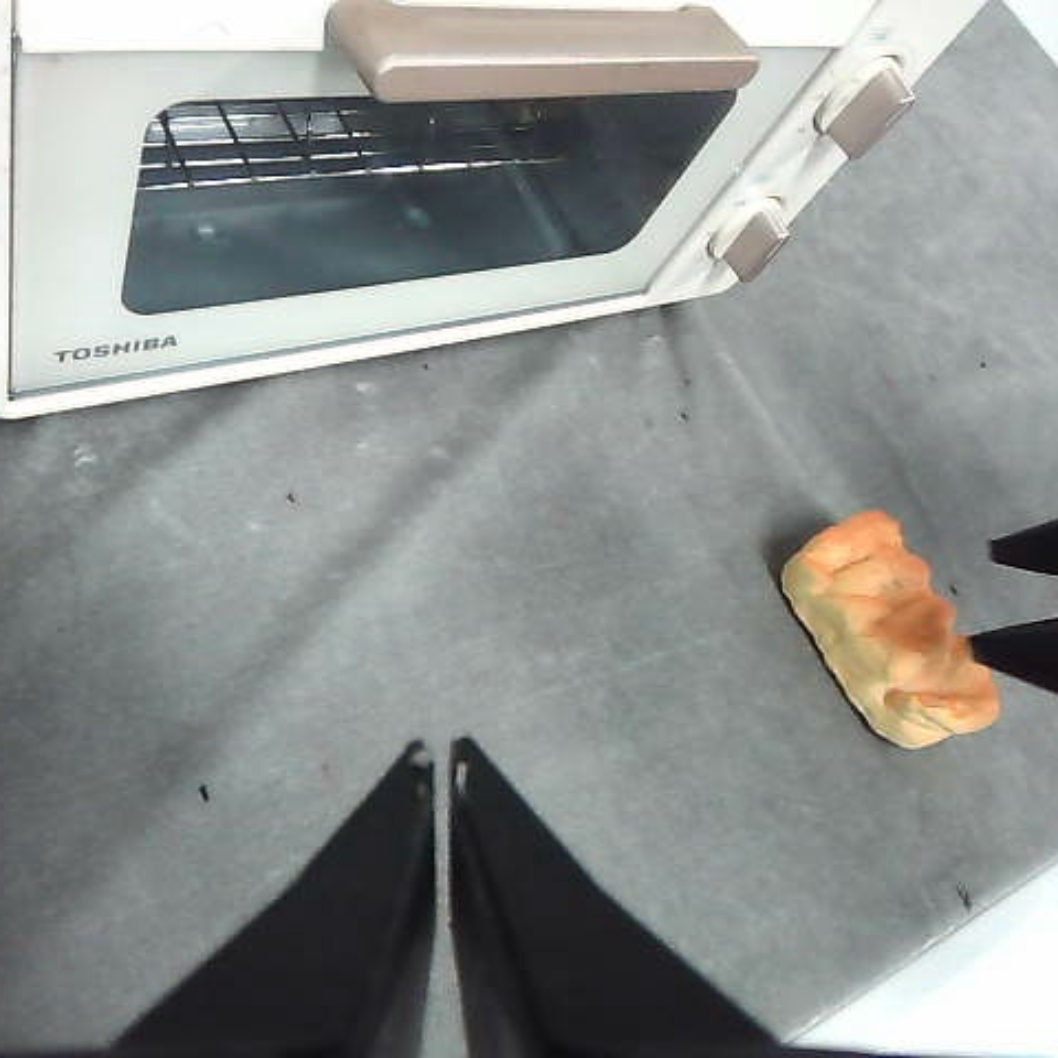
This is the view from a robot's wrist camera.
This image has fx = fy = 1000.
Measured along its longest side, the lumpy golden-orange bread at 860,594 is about 100 mm.
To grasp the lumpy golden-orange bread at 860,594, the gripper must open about 56 mm.
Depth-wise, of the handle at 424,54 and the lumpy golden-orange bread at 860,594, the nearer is the handle.
